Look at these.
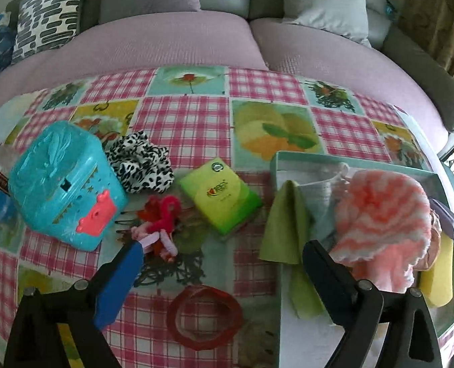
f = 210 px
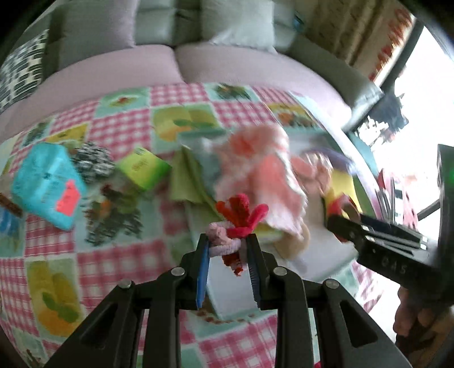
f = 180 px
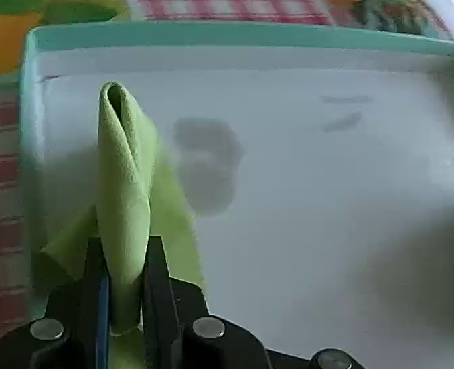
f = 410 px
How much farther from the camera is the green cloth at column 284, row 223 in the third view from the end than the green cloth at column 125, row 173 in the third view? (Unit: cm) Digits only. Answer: 5
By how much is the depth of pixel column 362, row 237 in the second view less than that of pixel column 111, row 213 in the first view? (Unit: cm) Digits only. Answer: 6
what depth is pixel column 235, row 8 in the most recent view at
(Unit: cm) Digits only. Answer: 22
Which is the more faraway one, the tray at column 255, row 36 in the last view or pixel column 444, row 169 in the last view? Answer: pixel column 444, row 169 in the last view
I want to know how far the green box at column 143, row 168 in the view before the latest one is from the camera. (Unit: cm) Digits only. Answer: 19
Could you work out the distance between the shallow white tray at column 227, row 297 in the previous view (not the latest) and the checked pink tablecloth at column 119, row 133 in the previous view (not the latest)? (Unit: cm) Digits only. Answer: 29
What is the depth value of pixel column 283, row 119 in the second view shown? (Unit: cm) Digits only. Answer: 34
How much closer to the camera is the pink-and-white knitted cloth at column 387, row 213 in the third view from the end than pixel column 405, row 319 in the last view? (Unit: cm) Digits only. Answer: 6
